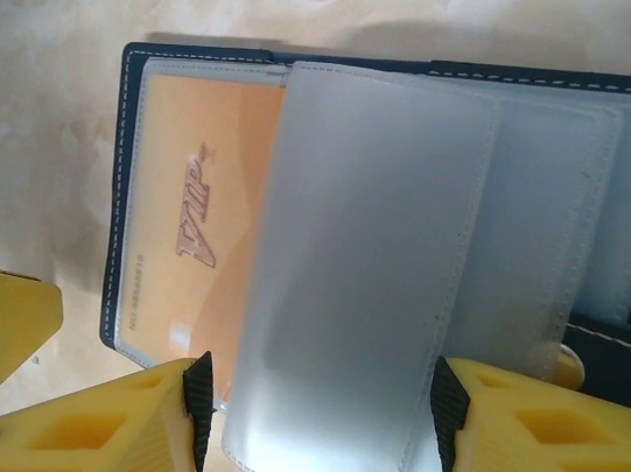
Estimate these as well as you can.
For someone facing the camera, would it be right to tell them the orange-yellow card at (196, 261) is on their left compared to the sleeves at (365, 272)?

No.

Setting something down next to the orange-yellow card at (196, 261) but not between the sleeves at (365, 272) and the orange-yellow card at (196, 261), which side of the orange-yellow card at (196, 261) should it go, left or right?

Left.

